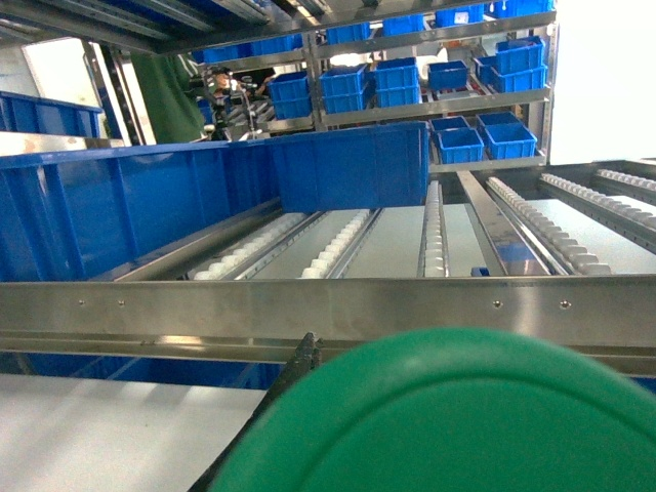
Which would the camera see as farther away: the shelf crossbar seen at (309, 309) or the green button seen at (461, 420)? -> The shelf crossbar
Along the viewing direction, how far away is the point at (605, 325)? -> Around 13.8in
Tell me the distance from the viewpoint to the point at (234, 252). -> Around 24.8in
I want the one farther from the camera, the point at (610, 317) or the point at (285, 306). -> The point at (285, 306)
